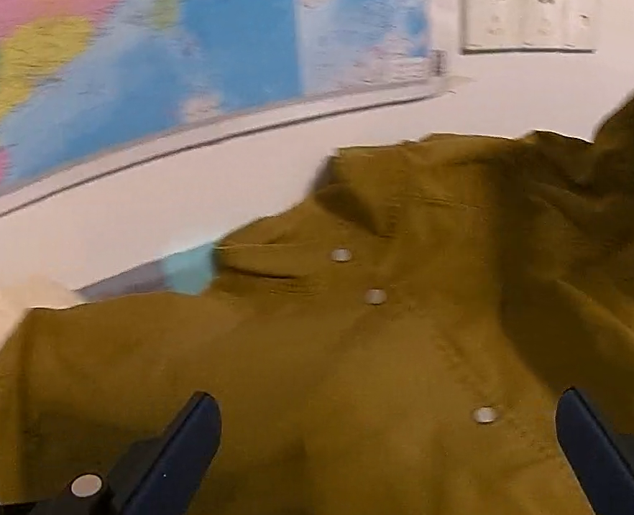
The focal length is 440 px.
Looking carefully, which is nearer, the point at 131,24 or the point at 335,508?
the point at 335,508

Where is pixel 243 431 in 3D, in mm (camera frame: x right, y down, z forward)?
(-44, 97, 232)

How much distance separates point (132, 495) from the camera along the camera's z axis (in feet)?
0.226

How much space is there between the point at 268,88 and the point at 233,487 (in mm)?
306

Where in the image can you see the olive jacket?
[385, 425]

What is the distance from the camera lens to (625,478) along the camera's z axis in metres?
0.061

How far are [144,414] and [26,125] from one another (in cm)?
24.8

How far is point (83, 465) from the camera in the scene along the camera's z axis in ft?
0.660

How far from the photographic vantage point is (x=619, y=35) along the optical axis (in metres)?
0.454

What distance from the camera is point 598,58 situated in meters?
0.462

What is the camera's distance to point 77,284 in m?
0.379

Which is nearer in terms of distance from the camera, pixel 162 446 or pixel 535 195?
pixel 162 446

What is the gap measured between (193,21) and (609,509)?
37.8cm

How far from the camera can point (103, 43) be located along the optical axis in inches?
11.32

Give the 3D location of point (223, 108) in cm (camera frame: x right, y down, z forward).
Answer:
(-8.2, -12.6, 35.6)

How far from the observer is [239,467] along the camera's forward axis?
0.715ft

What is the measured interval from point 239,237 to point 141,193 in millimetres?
98
